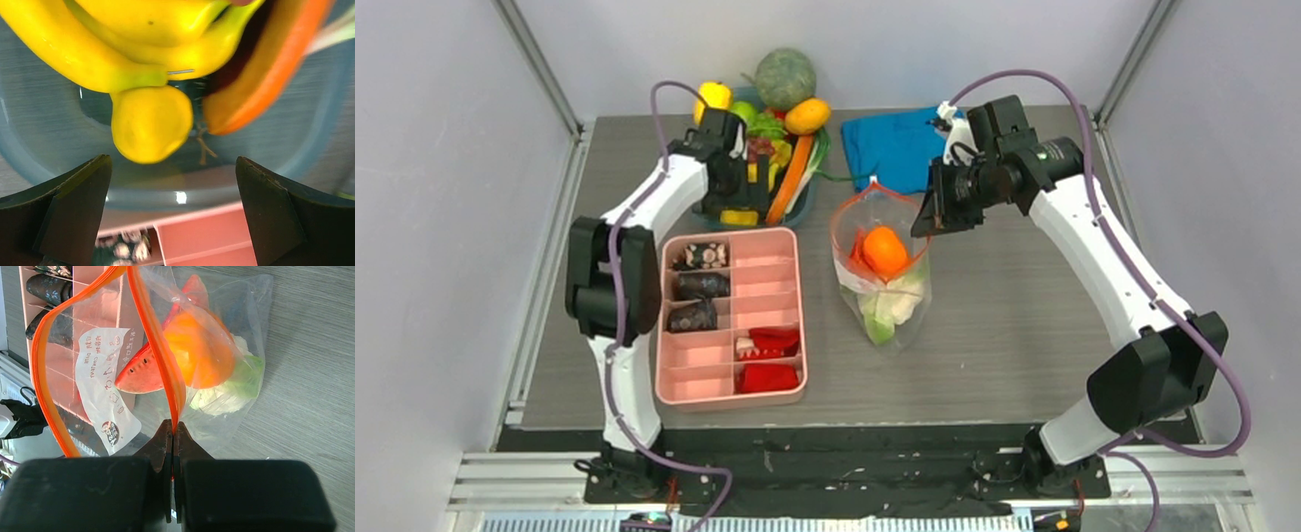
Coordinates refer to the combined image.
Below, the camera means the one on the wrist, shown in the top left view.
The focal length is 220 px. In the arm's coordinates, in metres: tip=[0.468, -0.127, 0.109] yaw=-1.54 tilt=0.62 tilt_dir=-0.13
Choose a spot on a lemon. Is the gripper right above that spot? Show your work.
Lemon: at (150, 122)
Going straight down, the gripper lands at: (169, 147)
Gap right in the picture: about -0.014 m
Gap up in the picture: about 0.022 m
Picture right, in the arm's axes = (cos(yaw), sin(yaw)) = (cos(-1.54), sin(-1.54)) = (0.031, -1.000)
Picture up, in the arm's axes = (-sin(yaw), cos(yaw)) = (1.000, 0.031)
Move = gap right * picture right + gap up * picture up = -0.014 * (0.031, -1.000) + 0.022 * (1.000, 0.031) = (0.022, 0.015) m
Goal = tip + move = (0.468, -0.127) + (0.022, 0.015) = (0.490, -0.112) m
Distance to move = sqrt(0.022^2 + 0.015^2) = 0.027 m
Lined up (within 0.02 m)? 0.027 >= 0.02, so no
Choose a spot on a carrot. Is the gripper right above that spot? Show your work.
Carrot: at (266, 72)
Going straight down, the gripper lands at: (169, 147)
Gap right in the picture: about 0.067 m
Gap up in the picture: about 0.059 m
Picture right, in the arm's axes = (cos(yaw), sin(yaw)) = (cos(-1.54), sin(-1.54)) = (0.031, -1.000)
Picture up, in the arm's axes = (-sin(yaw), cos(yaw)) = (1.000, 0.031)
Move = gap right * picture right + gap up * picture up = 0.067 * (0.031, -1.000) + 0.059 * (1.000, 0.031) = (0.061, -0.065) m
Goal = tip + move = (0.468, -0.127) + (0.061, -0.065) = (0.529, -0.192) m
Distance to move = sqrt(0.061^2 + (-0.065)^2) = 0.089 m
Lined up (within 0.02 m)? 0.089 >= 0.02, so no
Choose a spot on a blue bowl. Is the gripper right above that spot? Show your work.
Blue bowl: at (67, 161)
Going straight down, the gripper lands at: (169, 147)
Gap right in the picture: about -0.106 m
Gap up in the picture: about -0.034 m
Picture right, in the arm's axes = (cos(yaw), sin(yaw)) = (cos(-1.54), sin(-1.54)) = (0.031, -1.000)
Picture up, in the arm's axes = (-sin(yaw), cos(yaw)) = (1.000, 0.031)
Move = gap right * picture right + gap up * picture up = -0.106 * (0.031, -1.000) + (-0.034) * (1.000, 0.031) = (-0.037, 0.105) m
Goal = tip + move = (0.468, -0.127) + (-0.037, 0.105) = (0.431, -0.022) m
Distance to move = sqrt((-0.037)^2 + 0.105^2) = 0.111 m
Lined up (within 0.02 m)? 0.111 >= 0.02, so no
